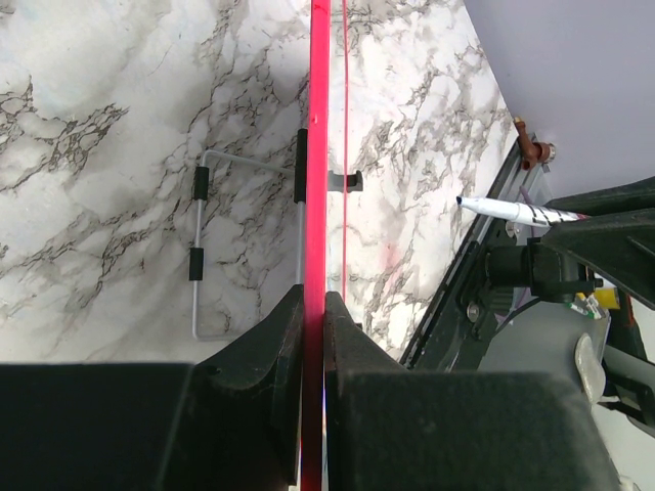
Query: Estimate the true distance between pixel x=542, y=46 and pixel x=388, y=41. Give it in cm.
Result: 30.9 cm
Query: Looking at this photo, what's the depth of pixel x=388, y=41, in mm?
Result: 495 mm
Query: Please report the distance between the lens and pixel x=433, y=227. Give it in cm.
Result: 53.7 cm
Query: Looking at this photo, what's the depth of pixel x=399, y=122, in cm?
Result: 50.1 cm
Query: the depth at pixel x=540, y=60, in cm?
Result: 65.2 cm
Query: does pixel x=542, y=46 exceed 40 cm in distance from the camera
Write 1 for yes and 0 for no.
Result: 1
